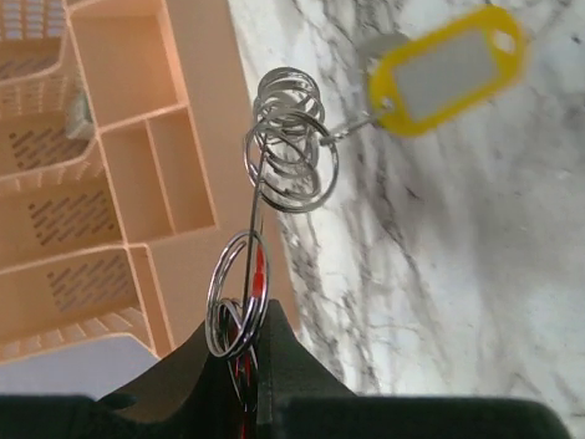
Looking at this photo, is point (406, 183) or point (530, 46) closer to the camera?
point (530, 46)

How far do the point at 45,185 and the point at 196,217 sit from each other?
29.3cm

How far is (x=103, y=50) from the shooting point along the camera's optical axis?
338 millimetres

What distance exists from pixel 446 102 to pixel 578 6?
2.23 inches

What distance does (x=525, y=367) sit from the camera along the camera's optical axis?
18.3 centimetres

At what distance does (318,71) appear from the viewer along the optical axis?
0.254 meters

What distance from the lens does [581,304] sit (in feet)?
0.523

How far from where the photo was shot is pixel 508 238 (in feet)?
0.585

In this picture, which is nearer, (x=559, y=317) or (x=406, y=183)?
(x=559, y=317)

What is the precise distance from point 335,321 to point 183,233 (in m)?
0.107

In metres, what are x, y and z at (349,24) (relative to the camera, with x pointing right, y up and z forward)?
(0.025, 0.088, 0.226)

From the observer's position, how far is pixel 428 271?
217 mm

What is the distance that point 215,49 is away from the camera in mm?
314

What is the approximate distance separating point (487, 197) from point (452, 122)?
0.102 ft

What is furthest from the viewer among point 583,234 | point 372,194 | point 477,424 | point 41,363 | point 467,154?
point 41,363

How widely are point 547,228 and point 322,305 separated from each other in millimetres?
160

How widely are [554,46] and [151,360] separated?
0.566 m

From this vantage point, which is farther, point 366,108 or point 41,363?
point 41,363

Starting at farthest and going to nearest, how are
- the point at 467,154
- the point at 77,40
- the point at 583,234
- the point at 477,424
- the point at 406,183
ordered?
the point at 77,40, the point at 406,183, the point at 467,154, the point at 583,234, the point at 477,424

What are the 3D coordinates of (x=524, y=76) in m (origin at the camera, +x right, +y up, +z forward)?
(0.074, 0.045, 0.161)

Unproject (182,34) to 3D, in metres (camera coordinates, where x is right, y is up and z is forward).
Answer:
(-0.068, 0.114, 0.303)

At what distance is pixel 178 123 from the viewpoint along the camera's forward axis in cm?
32.6

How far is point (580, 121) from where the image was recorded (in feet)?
0.489
